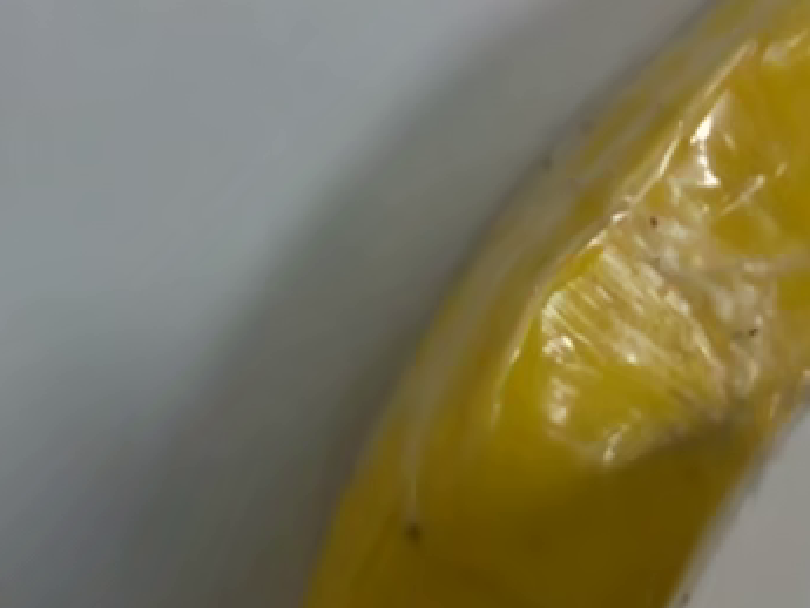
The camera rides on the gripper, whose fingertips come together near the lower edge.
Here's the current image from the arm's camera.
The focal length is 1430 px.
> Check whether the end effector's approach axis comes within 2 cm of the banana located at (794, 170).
No
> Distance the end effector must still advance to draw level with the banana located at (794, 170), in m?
The remaining forward travel before the fingers are even with the banana located at (794, 170) is 0.023 m.
